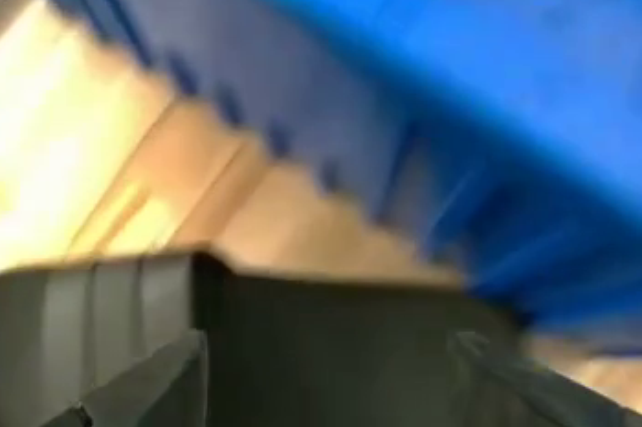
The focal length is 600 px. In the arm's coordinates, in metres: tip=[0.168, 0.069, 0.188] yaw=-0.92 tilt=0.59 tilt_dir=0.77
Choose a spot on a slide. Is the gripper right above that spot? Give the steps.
Slide: at (288, 374)
Spot straight below the gripper: (327, 381)
Offset right in the image ≈ -0.019 m
Offset up in the image ≈ 0.003 m
Image right, in the arm's axes = (cos(yaw), sin(yaw)) = (cos(-0.92), sin(-0.92)) = (0.606, -0.796)
Image up, in the arm's axes = (-sin(yaw), cos(yaw)) = (0.796, 0.606)
Move = offset right · image right + offset up · image up = -0.019 · (0.606, -0.796) + 0.003 · (0.796, 0.606) = (-0.009, 0.017) m
Goal = tip + move = (0.168, 0.069) + (-0.009, 0.017) = (0.159, 0.086) m
Length of the move = √((-0.009)² + 0.017²) = 0.019 m
Lined up (within 0.02 m)? 0.019 < 0.02, so yes
